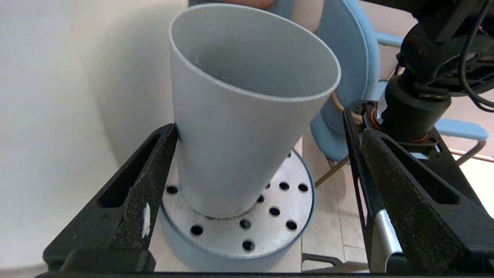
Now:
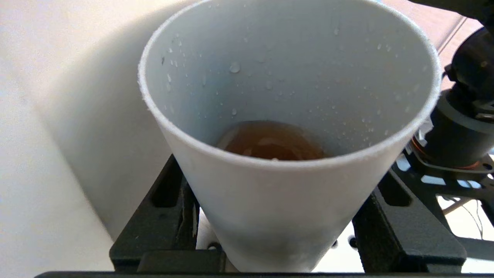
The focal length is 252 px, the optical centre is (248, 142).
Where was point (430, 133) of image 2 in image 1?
[384, 112]
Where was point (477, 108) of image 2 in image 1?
[416, 89]
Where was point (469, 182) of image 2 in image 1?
[418, 154]
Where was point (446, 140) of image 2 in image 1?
[397, 117]
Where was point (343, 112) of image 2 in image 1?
[278, 81]
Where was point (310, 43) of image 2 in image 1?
[253, 33]
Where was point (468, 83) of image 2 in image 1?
[411, 68]
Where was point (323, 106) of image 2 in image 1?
[267, 78]
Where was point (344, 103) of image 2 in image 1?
[279, 74]
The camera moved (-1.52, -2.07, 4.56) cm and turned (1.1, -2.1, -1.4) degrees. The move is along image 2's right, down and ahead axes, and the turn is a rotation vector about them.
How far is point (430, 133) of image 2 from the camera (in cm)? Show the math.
In image 1: (384, 112)
Lens distortion: small
Corrected for the turn = (384, 112) rotated by (-1.1, 2.1, 1.4) degrees = (397, 120)
Shift in x = 397 - 430 = -33 px
Pixels from centre = 397 - 248 = 149 px
Depth = (focal length × move right - pixels from centre × move ahead) / shift = (252 × (-1.52) - 149 × 4.56) / (-33) = (-383.04 - 679.44) / (-33) = -1062.48 / (-33) = 32.2 cm
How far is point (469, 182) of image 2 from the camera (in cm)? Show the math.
In image 1: (418, 154)
Lens distortion: small
Corrected for the turn = (418, 154) rotated by (-1.1, 2.1, 1.4) degrees = (432, 164)
Shift in x = 432 - 469 = -37 px
Pixels from centre = 432 - 248 = 184 px
Depth = (focal length × move right - pixels from centre × move ahead) / shift = (252 × (-1.52) - 184 × 4.56) / (-37) = (-383.04 - 839.04) / (-37) = -1222.08 / (-37) = 33.0 cm
